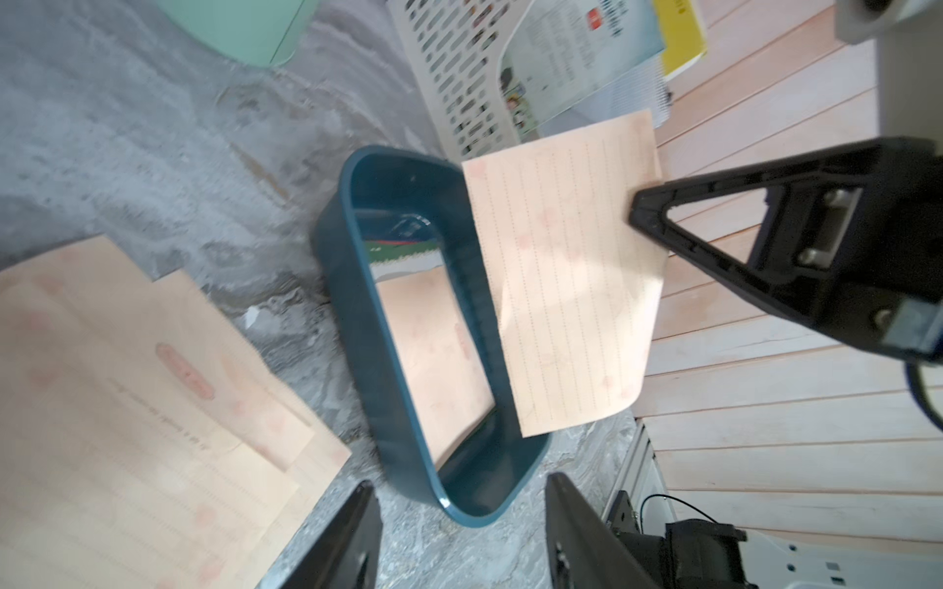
Any idea how wide the tan stationery paper at 574,271 is?
A. 18 cm B. 35 cm C. 9 cm
=> C. 9 cm
Compute the real length of the tan stationery paper at 574,271.
A. 58 cm B. 14 cm C. 28 cm
=> B. 14 cm
Give me the depth of the tan lined sheet at 142,499.
A. 31 cm B. 21 cm C. 46 cm D. 14 cm
=> D. 14 cm
How far apart are the tan lined sheet at 142,499 and the tan stationery paper at 574,271 in real space, point to point?
A. 22 cm B. 11 cm
=> A. 22 cm
